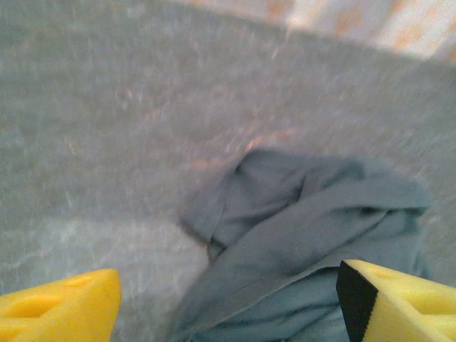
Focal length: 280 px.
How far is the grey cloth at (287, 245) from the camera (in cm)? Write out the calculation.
True span ~ 22.4 cm
Endpoints: (209, 245), (419, 247)
Apparent span = sqrt((419 - 209)**2 + (247 - 245)**2) = 210 px
Distance = focal length * true span / apparent span = 280 * 22.4 / 210 = 29.9 cm
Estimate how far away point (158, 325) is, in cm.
27.5
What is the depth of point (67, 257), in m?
0.278
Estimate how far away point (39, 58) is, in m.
0.361
